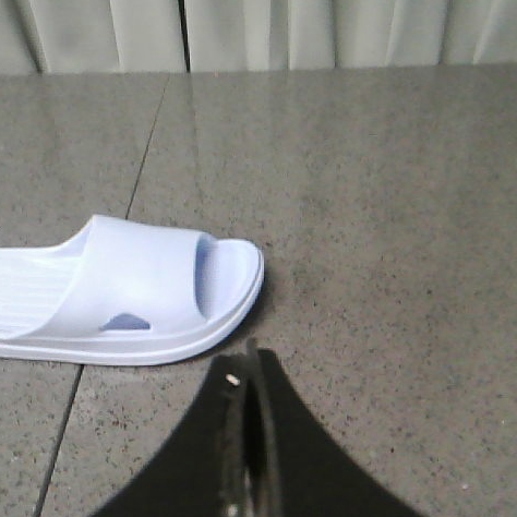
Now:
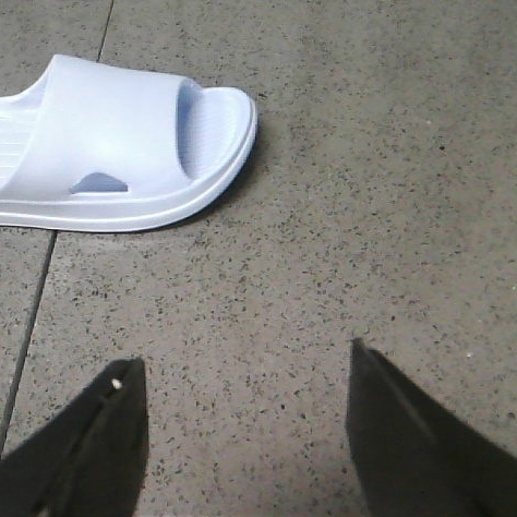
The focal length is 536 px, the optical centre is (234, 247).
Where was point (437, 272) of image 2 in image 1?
[431, 406]
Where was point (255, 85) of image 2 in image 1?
[262, 236]
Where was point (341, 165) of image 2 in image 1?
[340, 306]
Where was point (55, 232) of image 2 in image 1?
[81, 366]
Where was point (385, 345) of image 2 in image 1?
[386, 476]
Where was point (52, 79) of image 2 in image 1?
[92, 235]
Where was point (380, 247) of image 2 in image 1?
[377, 381]
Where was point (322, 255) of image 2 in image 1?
[324, 389]
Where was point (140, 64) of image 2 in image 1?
[163, 218]
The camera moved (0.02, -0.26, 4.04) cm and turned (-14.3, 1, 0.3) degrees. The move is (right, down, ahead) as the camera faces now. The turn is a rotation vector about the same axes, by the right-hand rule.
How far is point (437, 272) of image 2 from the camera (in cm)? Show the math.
Same point in image 1: (431, 406)
Lens distortion: small
With the camera's turn undone = (431, 406) rotated by (14.3, -1, -0.3) degrees = (413, 266)
Disparity in x = 413 - 437 = -24 px
Pixels from centre = 413 - 234 = 179 px
Depth = (focal length * move right - pixels from centre * move ahead) / disparity = (536 * 0.02 - 179 * 4.04) / (-24) = (10.72 - 723.16) / (-24) = -712.44 / (-24) = 29.7 cm
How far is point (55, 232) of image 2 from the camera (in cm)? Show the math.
Same point in image 1: (81, 366)
Lens distortion: small
With the camera's turn undone = (81, 366) rotated by (14.3, -1, -0.3) degrees = (75, 231)
Disparity in x = 75 - 55 = 20 px
Pixels from centre = 75 - 234 = -159 px
Depth = (focal length * move right - pixels from centre * move ahead) / disparity = (536 * 0.02 - (-159) * 4.04) / 20 = (10.72 - (-642.36)) / 20 = 653.08 / 20 = 32.7 cm
